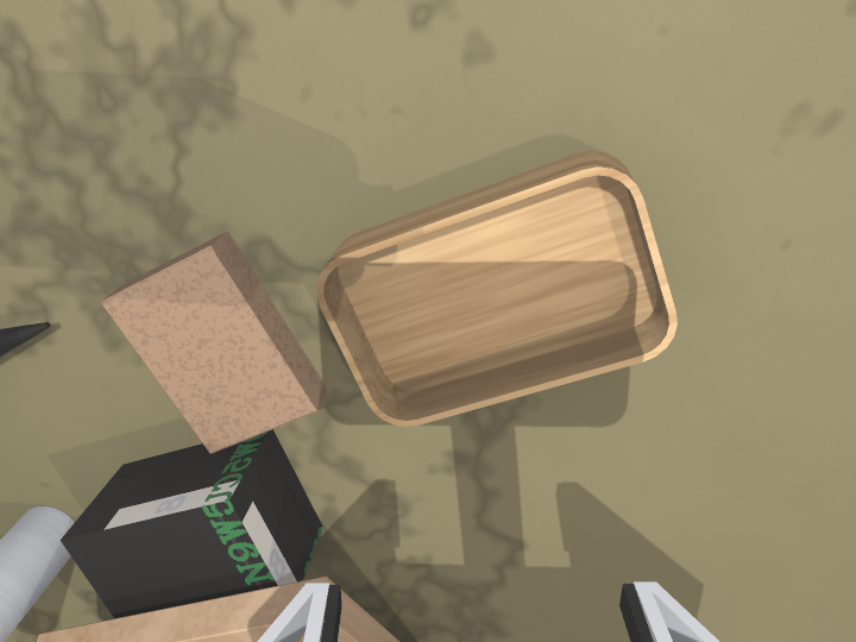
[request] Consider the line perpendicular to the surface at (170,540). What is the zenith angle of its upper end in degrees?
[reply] ~0 degrees
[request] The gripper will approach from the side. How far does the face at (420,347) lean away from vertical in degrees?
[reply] ~90 degrees
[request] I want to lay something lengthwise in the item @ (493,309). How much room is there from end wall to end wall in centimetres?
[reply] ~9 cm
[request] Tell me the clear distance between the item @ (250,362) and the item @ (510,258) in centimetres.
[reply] ~2 cm
